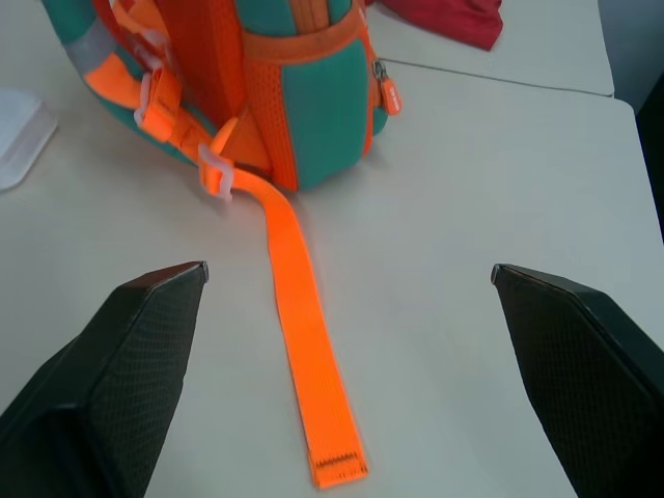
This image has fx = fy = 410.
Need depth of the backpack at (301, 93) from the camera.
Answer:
Roughly 198 mm from the viewpoint.
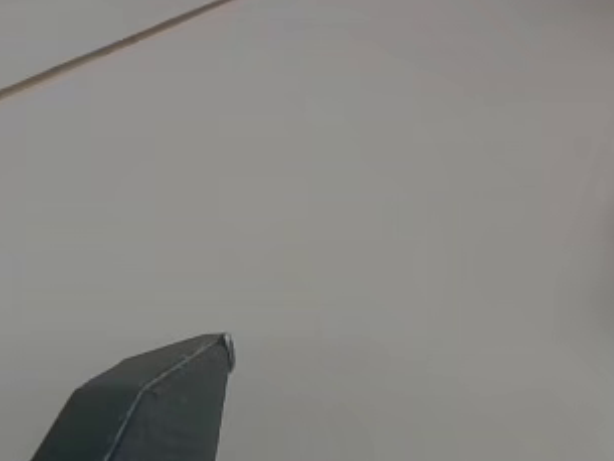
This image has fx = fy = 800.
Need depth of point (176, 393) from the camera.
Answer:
Roughly 83 mm from the viewpoint.
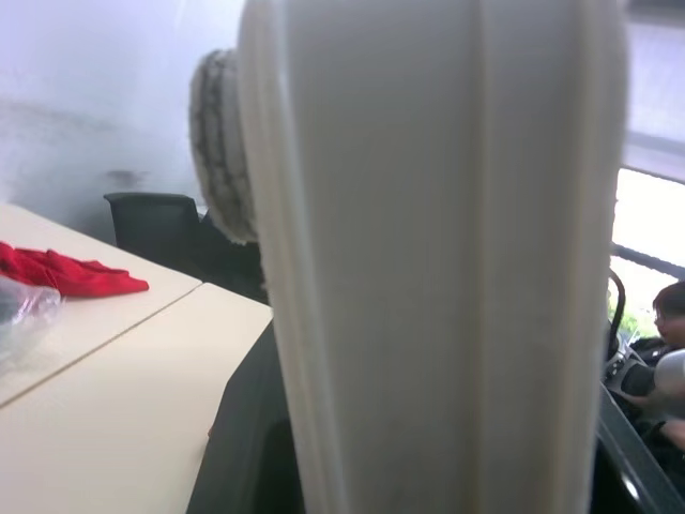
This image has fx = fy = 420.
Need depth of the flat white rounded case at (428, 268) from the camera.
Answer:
Roughly 62 mm from the viewpoint.
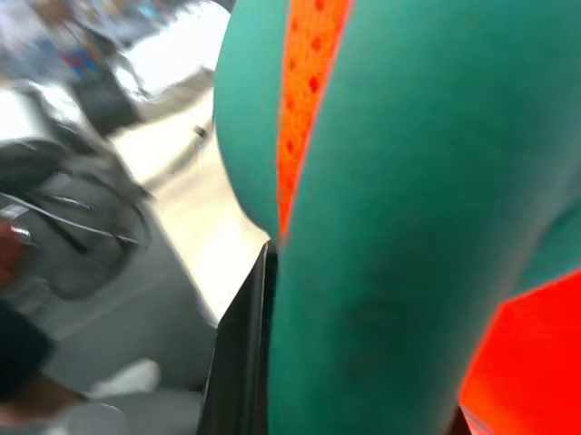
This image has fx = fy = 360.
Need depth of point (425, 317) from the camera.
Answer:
Roughly 53 mm from the viewpoint.
